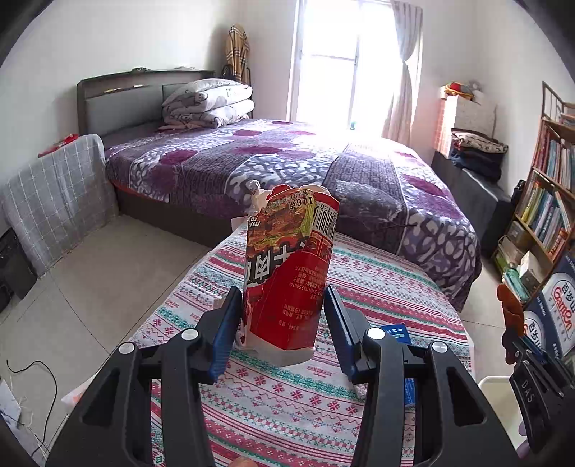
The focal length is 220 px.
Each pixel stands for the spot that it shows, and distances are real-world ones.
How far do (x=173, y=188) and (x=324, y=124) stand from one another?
2.23 metres

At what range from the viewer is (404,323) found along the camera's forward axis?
352mm

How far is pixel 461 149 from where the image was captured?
4.073 feet

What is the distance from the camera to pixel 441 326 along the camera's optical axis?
0.34 m

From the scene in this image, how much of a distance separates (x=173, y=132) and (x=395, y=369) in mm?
1764

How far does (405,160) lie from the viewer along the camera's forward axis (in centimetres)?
104.6

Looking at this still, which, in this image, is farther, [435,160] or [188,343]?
[435,160]

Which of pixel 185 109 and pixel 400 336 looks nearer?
pixel 400 336

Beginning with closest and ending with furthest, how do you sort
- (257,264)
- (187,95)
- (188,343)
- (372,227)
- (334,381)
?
(188,343), (257,264), (334,381), (372,227), (187,95)

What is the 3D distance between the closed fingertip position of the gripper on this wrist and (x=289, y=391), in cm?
22.3

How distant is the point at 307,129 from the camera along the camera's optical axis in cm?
149.1

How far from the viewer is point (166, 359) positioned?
0.193 feet

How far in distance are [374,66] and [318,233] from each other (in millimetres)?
2712

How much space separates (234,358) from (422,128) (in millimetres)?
2634

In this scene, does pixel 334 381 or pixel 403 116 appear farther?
pixel 403 116

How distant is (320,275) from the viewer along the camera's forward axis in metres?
0.10

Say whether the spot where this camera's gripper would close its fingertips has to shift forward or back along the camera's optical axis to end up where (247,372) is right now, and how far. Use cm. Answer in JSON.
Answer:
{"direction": "forward", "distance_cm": 14.6}

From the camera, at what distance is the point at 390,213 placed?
21.61 inches

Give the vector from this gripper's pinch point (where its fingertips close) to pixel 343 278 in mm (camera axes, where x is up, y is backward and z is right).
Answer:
(-48, -302, 123)

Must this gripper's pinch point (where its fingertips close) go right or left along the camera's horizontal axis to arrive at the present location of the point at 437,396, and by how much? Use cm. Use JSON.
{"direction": "right", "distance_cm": 4.8}

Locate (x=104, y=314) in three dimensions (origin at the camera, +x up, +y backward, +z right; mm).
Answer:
(-270, -556, -634)

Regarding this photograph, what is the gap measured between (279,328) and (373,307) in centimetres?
35.1

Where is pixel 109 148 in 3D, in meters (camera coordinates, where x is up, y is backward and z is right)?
(0.579, -1.009, -1.124)

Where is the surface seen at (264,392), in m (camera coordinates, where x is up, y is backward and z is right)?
(-0.216, -0.254, -0.027)

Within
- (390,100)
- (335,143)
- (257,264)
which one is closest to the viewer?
(257,264)

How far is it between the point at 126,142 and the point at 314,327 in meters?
1.73

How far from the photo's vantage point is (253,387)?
0.849 ft
